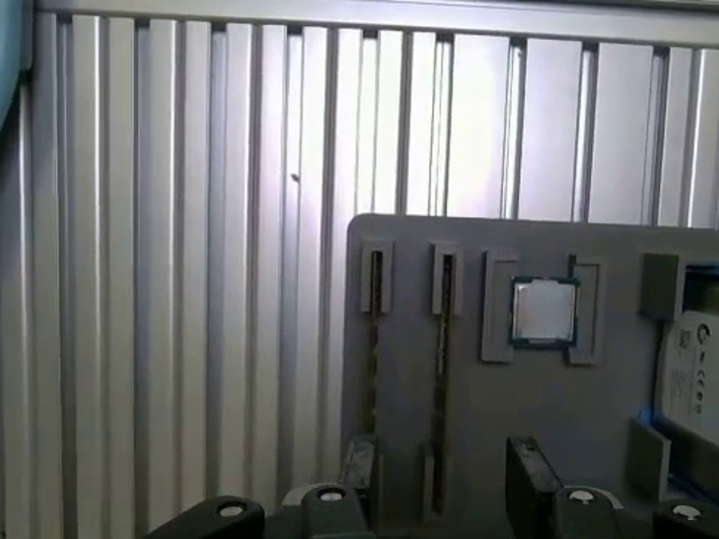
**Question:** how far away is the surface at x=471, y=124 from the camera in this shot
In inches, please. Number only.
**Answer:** 12.3

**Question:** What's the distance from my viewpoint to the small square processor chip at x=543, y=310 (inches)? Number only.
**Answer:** 11.7

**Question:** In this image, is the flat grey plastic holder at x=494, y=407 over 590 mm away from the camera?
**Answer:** no

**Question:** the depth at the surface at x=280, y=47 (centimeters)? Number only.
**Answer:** 31.4

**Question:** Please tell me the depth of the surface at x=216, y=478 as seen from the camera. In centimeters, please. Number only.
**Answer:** 32.6

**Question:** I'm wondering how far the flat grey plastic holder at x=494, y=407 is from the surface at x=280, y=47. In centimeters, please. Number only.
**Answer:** 22.5

